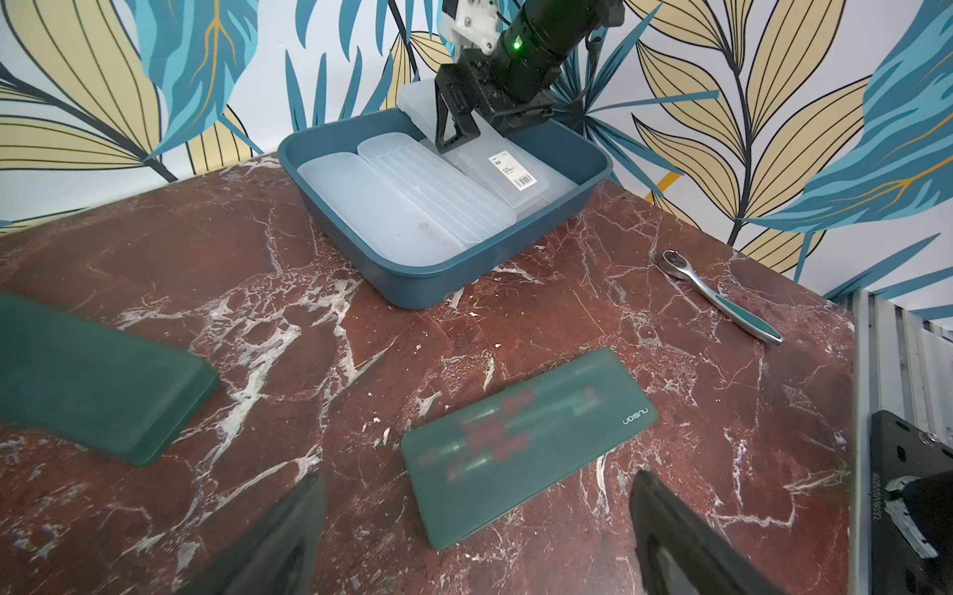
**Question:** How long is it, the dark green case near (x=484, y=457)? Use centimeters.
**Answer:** Approximately 19.4 cm.

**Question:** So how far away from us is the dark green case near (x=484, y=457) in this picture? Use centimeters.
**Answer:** Approximately 23.4 cm.

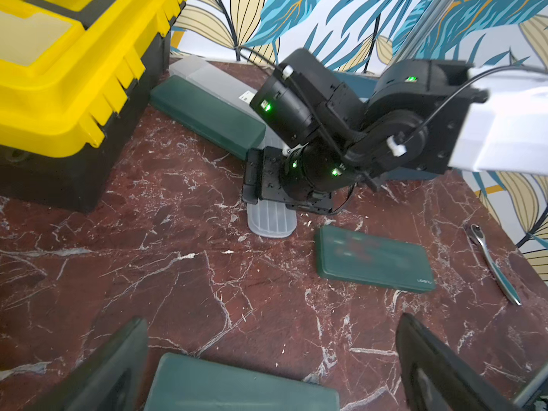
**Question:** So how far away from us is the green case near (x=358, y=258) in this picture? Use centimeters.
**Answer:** Approximately 39.8 cm.

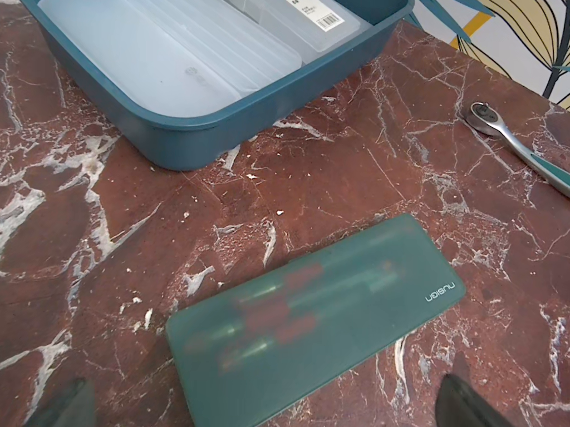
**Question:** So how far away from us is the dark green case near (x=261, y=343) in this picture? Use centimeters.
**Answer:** Approximately 22.2 cm.

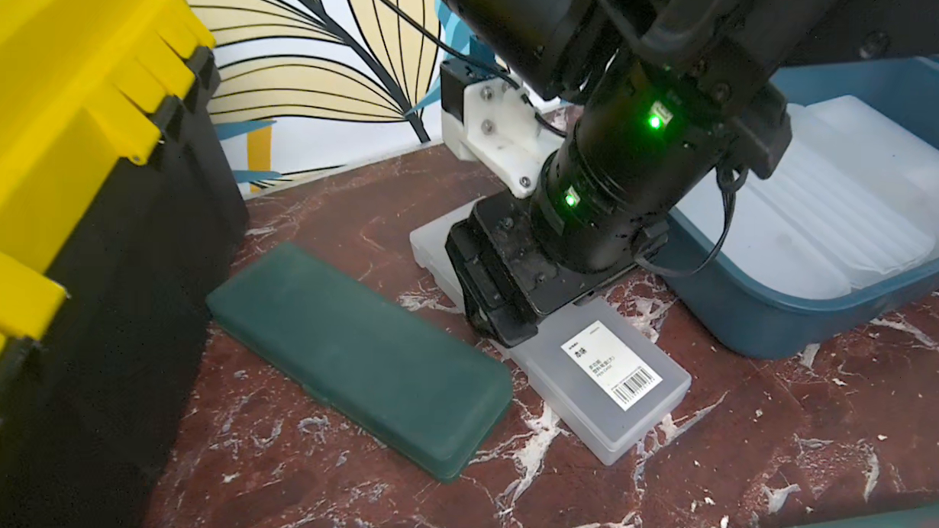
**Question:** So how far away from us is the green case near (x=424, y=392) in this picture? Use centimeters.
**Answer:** Approximately 29.2 cm.

